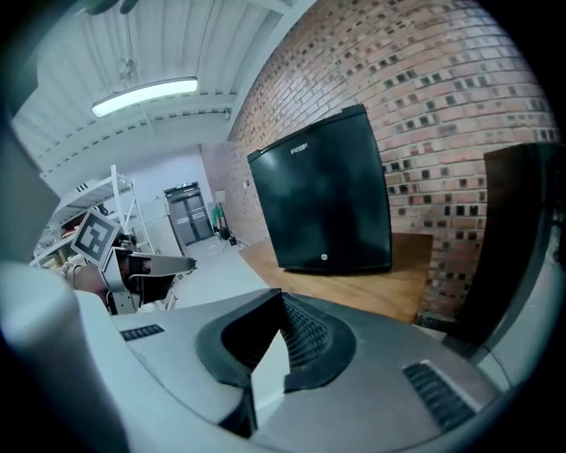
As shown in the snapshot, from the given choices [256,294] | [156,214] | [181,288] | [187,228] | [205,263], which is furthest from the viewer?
[187,228]

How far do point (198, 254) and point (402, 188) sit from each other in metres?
4.973

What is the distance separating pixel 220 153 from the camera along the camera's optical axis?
3.000 meters

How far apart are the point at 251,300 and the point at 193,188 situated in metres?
5.873

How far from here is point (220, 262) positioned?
2.900m

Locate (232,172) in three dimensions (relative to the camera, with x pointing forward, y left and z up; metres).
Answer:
(2.633, 1.019, 1.016)

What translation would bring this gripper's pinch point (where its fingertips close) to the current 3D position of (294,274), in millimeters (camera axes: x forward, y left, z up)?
(395, -63, -161)

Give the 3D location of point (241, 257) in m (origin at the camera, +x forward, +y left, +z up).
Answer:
(0.856, 0.259, -0.245)

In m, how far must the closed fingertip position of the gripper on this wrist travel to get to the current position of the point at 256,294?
0.017

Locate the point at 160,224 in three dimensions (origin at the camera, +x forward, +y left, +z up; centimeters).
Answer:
(225.2, 253.0, -8.4)

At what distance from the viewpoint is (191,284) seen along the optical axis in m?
2.087

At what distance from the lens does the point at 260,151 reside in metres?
0.432

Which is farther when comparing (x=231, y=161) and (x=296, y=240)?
(x=231, y=161)

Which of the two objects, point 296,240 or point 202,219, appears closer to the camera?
point 296,240

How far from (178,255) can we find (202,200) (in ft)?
9.962

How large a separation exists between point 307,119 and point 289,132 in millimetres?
227

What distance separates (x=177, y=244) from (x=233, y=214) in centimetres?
168.4

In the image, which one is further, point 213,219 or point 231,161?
point 213,219

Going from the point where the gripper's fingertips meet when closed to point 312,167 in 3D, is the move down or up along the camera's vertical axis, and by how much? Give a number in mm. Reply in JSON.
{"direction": "up", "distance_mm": 204}

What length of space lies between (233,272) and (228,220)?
272.1 centimetres

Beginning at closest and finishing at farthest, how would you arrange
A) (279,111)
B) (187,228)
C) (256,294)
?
(256,294) → (279,111) → (187,228)

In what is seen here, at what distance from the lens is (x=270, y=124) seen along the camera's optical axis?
3.970ft

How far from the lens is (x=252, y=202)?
2.232 m

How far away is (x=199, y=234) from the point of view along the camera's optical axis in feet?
16.234

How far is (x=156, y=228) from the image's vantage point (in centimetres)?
219.6

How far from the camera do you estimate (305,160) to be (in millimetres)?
365

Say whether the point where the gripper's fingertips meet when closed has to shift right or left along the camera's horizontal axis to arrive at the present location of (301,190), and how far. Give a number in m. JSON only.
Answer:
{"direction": "right", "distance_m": 0.070}
